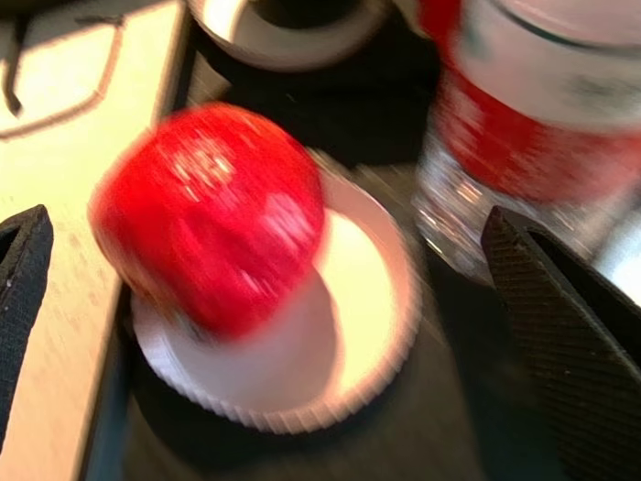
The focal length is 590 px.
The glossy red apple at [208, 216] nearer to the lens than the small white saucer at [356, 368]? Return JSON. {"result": true}
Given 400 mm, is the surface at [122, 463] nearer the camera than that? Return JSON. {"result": true}
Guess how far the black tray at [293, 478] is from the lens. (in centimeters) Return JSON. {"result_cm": 22.0}
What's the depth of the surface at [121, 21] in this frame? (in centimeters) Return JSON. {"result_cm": 35.1}
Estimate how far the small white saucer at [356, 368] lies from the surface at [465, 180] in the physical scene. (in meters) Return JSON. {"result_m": 0.085}
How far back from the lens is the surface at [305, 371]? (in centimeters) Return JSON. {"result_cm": 24.0}
